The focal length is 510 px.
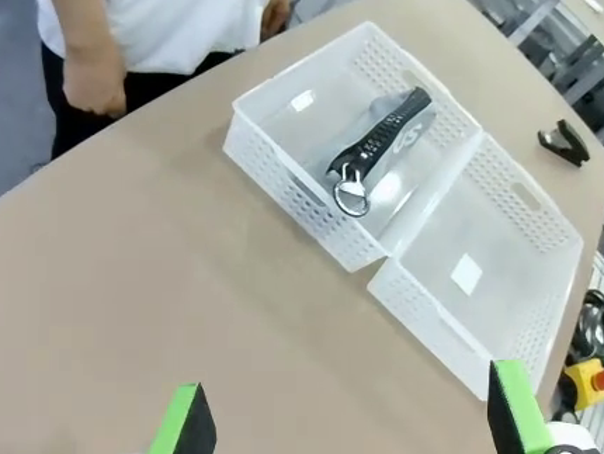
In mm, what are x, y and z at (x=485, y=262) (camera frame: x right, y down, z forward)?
(240, 45, 638)

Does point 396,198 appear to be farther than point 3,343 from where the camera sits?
Yes

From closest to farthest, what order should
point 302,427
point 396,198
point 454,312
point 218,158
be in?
point 302,427 → point 218,158 → point 454,312 → point 396,198

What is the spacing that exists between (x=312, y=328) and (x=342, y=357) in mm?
42

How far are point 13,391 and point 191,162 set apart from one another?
0.932 ft

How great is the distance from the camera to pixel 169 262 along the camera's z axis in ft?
1.496

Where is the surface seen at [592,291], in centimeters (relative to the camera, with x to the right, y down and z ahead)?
(57.6, 12.4, 89.3)

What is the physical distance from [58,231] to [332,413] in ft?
0.993

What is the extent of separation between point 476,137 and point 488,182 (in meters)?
0.079

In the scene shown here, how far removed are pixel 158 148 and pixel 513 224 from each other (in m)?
0.492

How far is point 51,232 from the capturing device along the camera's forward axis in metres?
0.418

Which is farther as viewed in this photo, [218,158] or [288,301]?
[218,158]

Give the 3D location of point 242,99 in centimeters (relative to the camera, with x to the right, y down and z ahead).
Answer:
(-5.8, -12.5, 48.4)

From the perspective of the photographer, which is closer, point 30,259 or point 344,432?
point 30,259

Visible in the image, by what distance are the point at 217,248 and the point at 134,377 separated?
0.149m

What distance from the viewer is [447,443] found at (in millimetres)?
490

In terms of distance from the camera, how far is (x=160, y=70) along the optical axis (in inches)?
26.65

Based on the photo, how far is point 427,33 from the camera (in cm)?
85.0

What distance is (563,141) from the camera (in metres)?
0.863

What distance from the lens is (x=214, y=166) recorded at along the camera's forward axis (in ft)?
1.718

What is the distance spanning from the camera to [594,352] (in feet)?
2.755

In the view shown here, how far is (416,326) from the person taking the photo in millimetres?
521

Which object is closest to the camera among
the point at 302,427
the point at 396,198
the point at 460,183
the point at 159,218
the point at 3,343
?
the point at 3,343
